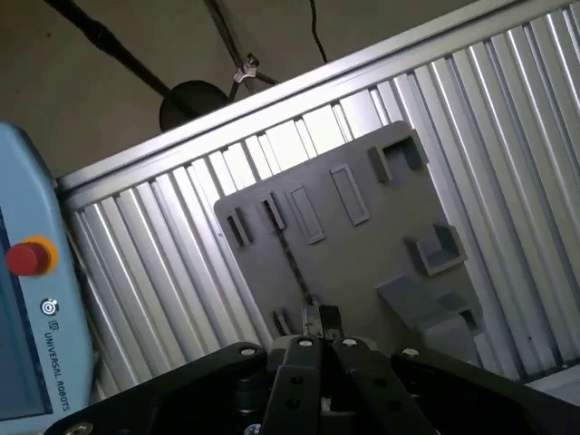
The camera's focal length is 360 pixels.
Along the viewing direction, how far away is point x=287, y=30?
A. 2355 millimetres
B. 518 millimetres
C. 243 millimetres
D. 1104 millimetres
D
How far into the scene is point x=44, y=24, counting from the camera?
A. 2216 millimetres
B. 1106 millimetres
B
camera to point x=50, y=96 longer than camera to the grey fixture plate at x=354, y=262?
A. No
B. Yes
B
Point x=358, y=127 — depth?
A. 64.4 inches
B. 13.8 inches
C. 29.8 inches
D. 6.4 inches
B
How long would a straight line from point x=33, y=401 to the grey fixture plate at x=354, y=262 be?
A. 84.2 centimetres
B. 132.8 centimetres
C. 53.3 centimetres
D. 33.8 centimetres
D
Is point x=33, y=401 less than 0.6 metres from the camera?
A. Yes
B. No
A
